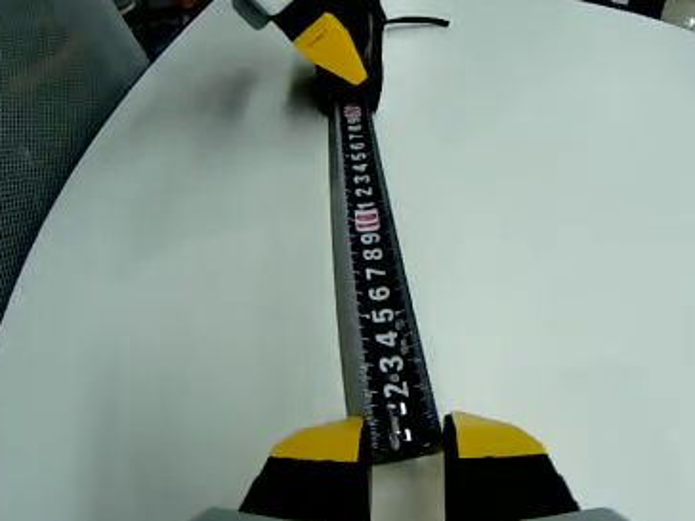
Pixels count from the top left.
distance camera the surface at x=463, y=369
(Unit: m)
Approximately 0.151 metres.

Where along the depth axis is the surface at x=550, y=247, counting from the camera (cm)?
Approximately 18.6 centimetres.

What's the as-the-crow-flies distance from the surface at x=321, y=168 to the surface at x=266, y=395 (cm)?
Approximately 13.4 centimetres.

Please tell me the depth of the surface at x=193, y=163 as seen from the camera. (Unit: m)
Approximately 0.242 metres.

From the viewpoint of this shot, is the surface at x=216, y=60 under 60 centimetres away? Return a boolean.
True

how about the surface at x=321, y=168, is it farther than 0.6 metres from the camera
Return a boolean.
False

